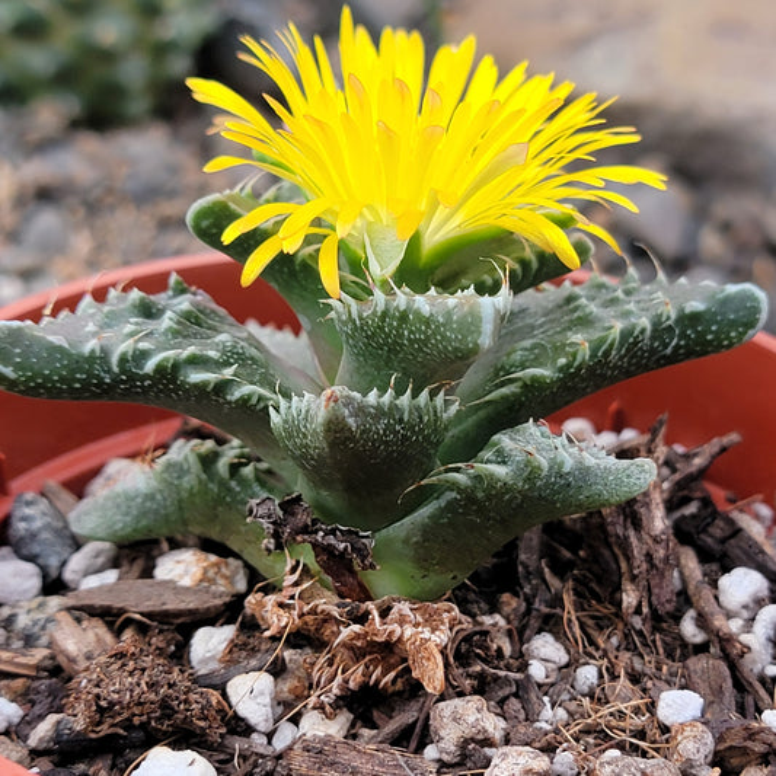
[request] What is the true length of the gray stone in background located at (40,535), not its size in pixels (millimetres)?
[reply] 11 millimetres
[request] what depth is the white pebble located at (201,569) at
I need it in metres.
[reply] 0.176 metres
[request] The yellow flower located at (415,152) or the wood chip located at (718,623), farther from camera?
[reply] the wood chip
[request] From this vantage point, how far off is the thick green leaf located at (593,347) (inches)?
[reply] 6.3 inches
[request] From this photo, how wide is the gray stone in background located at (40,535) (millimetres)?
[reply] 7 millimetres
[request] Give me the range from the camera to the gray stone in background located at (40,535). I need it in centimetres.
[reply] 18.2 centimetres
